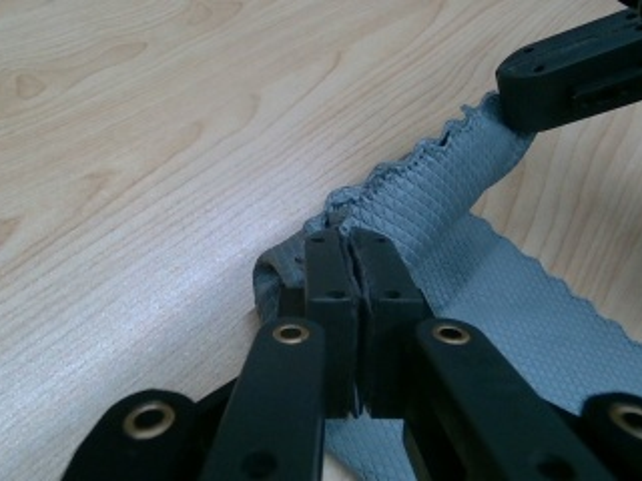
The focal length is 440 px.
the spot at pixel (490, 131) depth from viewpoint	13.9cm
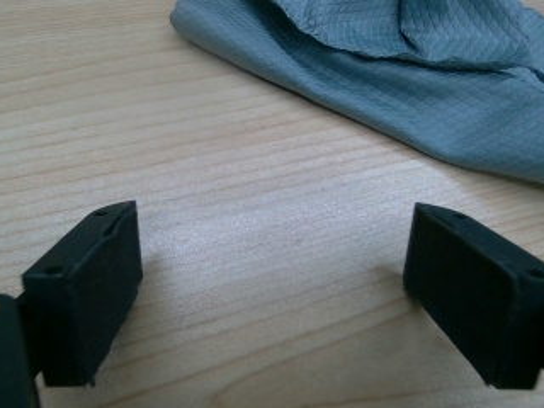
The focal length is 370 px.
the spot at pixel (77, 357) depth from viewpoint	6.0cm
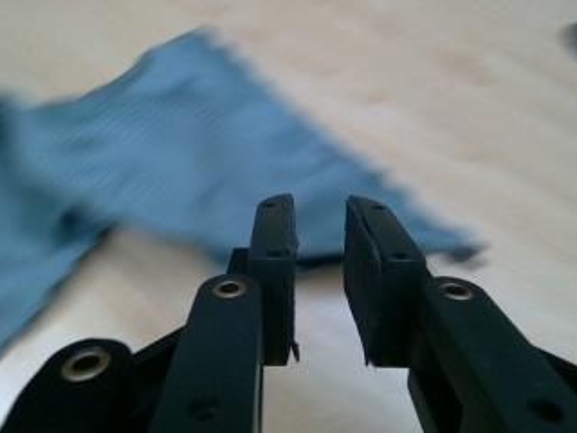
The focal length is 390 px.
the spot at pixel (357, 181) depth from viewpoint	19.9cm
